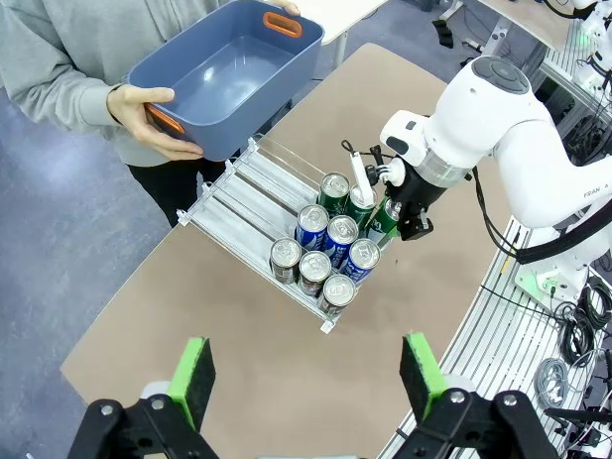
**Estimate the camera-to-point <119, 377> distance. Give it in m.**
About 0.59 m

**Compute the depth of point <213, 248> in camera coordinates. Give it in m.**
About 0.70 m

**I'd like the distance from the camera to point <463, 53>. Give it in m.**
About 2.37 m

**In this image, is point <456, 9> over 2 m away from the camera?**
Yep

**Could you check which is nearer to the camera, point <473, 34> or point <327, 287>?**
Point <327, 287>

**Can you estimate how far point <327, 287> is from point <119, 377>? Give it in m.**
About 0.44 m

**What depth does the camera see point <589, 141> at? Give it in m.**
About 1.79 m

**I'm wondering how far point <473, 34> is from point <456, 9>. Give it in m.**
About 0.27 m

